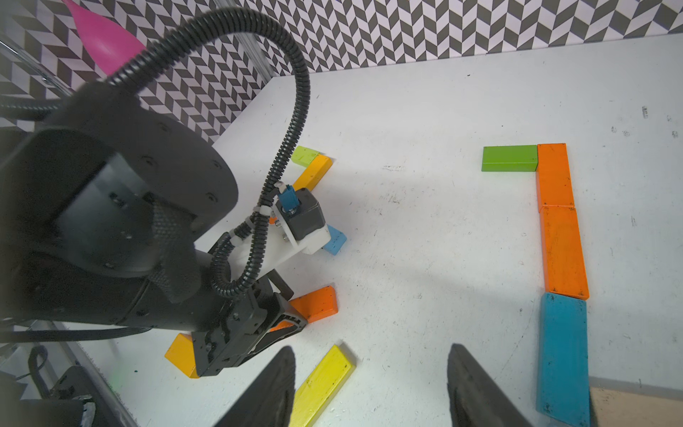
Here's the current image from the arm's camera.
Now find how far the green block at (509, 159) is from point (333, 404). I need it in millimeters. -> about 321 mm
Along the viewing direction, how far away is the blue block at (564, 355) in millimeters? -> about 185 mm
Does the camera see the green block at (509, 159) from a shorter distance than point (99, 183)? True or false? -> false
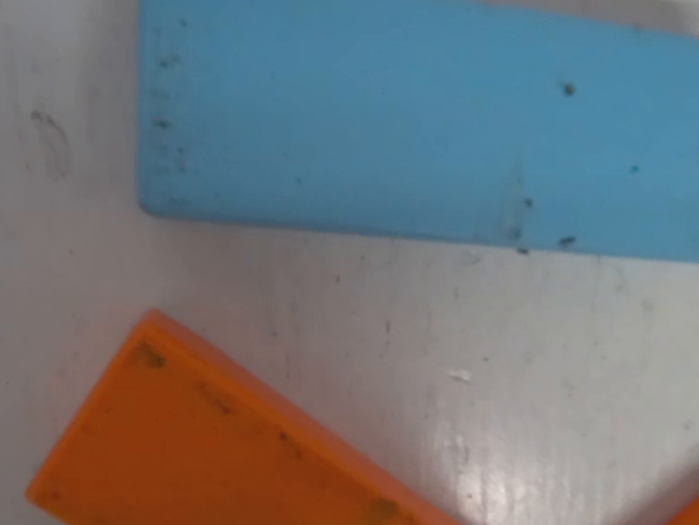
Now find how far the tilted orange block at (282, 520) is from point (50, 492). I need it in millimeters. -> about 34 mm
Along the viewing direction, how far away is the tilted orange block at (282, 520) in millimeters? -> about 84 mm
Does the camera see point (495, 344) from a shorter distance than point (50, 492)? True or false? -> false
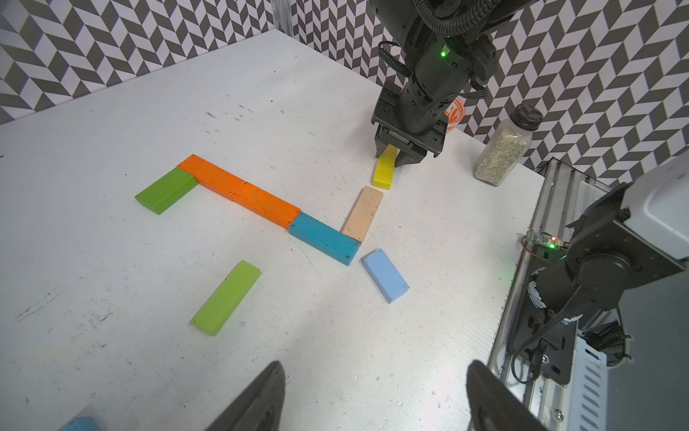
Now find how far the beige wooden block at (362, 214) is from the lemon-yellow wooden block at (384, 174). I need it in millimeters. -> about 84 mm
Along the viewing direction, how far away is point (394, 279) in millimeters? -> about 294 mm
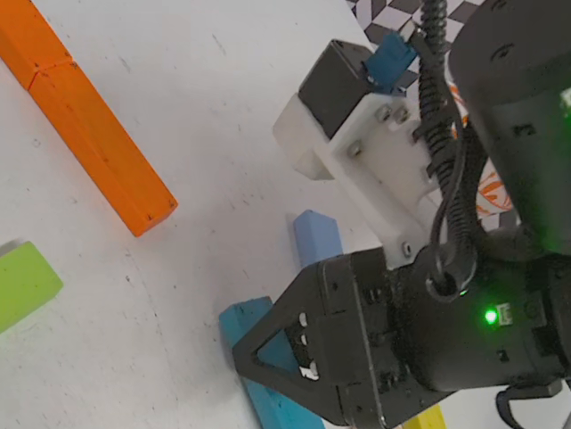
Now find how far the orange strip at (20, 25) is from point (250, 428). I need it in millimeters. -> about 229 mm
Along the viewing direction, how far away is the orange strip at (20, 25) in millimeters? -> about 316 mm
